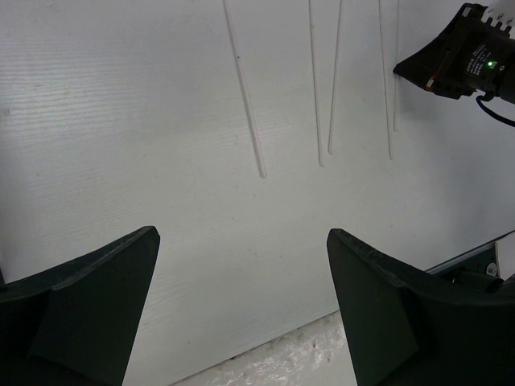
What is the remaining forward travel for the fingers to reach the lone chopstick at [246, 104]?
A. 13cm B. 7cm C. 25cm
C. 25cm

